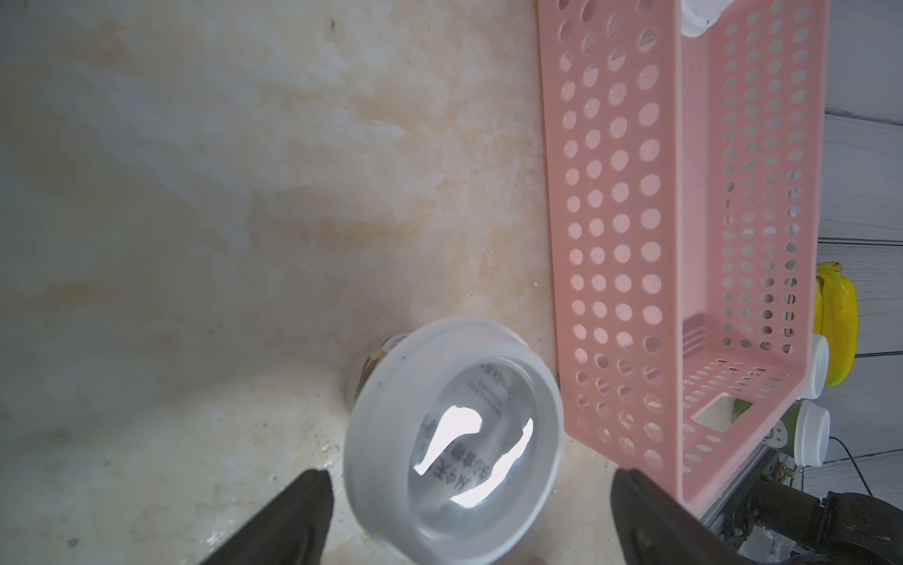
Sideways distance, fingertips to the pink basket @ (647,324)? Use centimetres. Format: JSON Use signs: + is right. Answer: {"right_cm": 9.3}
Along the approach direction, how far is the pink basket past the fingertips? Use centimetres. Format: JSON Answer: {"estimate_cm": 7.3}
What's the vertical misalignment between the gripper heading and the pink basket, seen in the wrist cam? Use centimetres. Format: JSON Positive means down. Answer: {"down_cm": -0.5}
